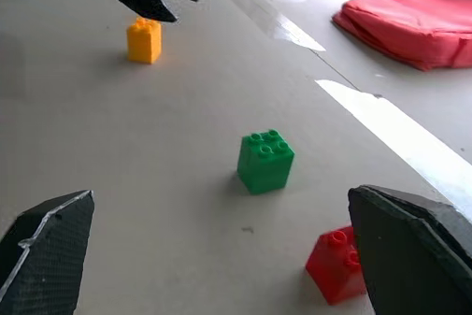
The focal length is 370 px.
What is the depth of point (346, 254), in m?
0.208
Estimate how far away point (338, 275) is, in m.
0.211
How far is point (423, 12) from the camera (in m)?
0.547
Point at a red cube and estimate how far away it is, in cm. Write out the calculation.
Position in the image: (337, 264)
Endpoints: (325, 233), (340, 303)
Size in pixels = √((340 − 325)² + (303 − 233)²) = 72 px
Real size ≈ 4.4 cm
Distance = focal length × real size / size in pixels = 370 × 4.4 / 72 = 22.6 cm
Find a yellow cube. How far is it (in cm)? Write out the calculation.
Position in the image: (144, 39)
Endpoints: (127, 40), (162, 40)
Size in pixels = 162 − 127 = 35 px
Real size ≈ 4.2 cm
Distance = focal length × real size / size in pixels = 370 × 4.2 / 35 = 44.4 cm
